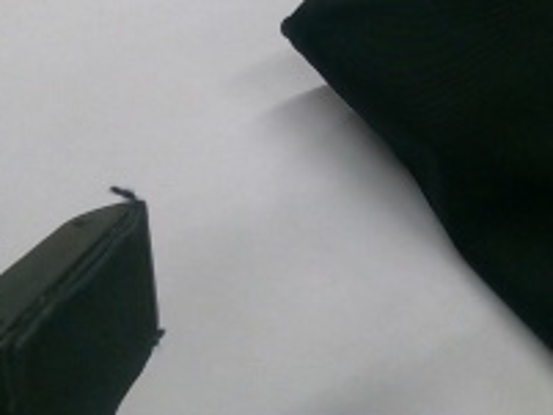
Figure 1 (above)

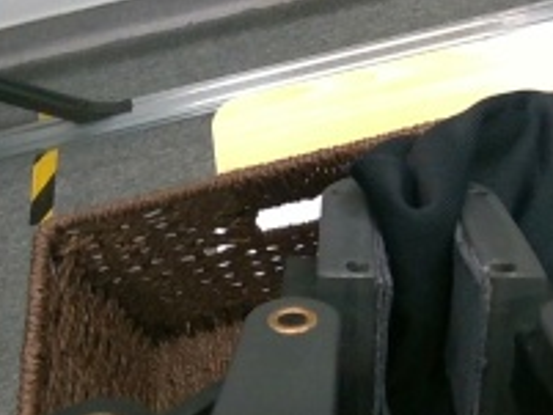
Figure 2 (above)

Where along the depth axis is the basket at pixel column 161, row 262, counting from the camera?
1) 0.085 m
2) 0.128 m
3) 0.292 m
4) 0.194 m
3
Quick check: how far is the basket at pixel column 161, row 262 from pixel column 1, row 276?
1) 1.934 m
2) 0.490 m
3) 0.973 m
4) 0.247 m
3
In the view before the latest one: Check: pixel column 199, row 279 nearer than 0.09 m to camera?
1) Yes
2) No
2
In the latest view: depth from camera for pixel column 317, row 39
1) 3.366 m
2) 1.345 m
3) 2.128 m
2
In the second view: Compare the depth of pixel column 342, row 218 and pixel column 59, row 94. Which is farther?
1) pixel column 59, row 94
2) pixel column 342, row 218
1
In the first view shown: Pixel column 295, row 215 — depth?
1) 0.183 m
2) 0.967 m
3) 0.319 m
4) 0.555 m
1
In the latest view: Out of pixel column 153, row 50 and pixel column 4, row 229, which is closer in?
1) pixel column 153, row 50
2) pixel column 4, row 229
2
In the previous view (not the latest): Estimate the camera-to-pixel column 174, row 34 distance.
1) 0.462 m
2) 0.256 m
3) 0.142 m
2
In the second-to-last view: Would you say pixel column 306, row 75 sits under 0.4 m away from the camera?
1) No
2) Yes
2
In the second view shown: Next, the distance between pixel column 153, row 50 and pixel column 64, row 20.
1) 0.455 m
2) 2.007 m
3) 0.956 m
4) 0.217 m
4
